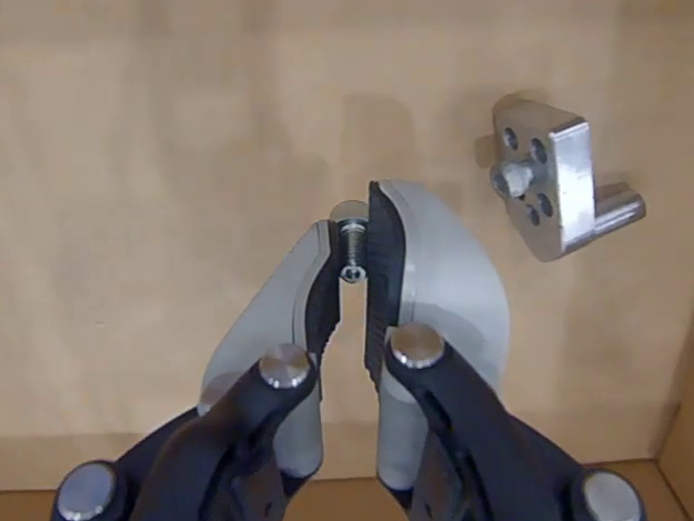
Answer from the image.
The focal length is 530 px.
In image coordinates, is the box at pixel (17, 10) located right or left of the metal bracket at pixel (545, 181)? left
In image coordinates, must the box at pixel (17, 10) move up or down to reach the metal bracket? down
